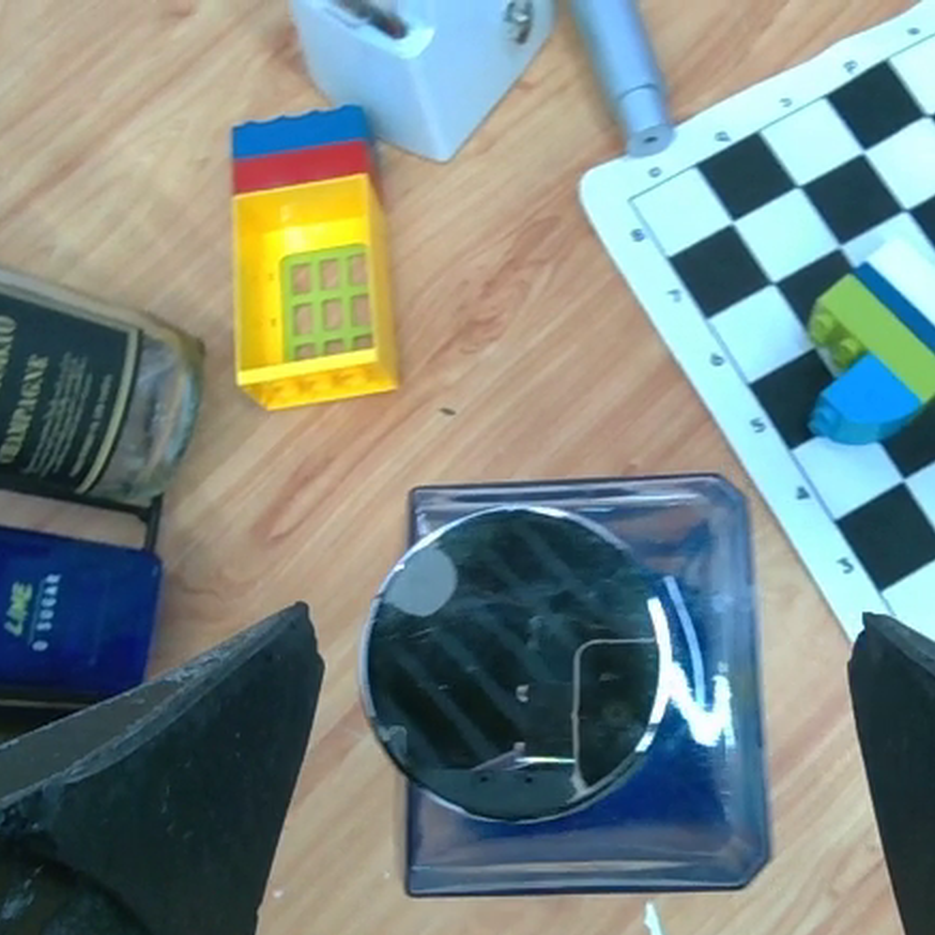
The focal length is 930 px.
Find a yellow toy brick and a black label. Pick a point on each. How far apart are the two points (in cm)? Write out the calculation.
Yellow toy brick: pixel (313, 287), depth ≈ 44.9 cm
Black label: pixel (5, 379), depth ≈ 33.7 cm
Gap across the image ≈ 10.1 cm
Depth gap = 44.9 - 33.7 = 11.2 cm
Total distance = √(gap across the image² + depth gap²) = √(10.1² + 11.2²) = 15.1 cm
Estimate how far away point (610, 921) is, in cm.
38.0
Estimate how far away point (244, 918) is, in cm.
11.9
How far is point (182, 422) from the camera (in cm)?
38.6
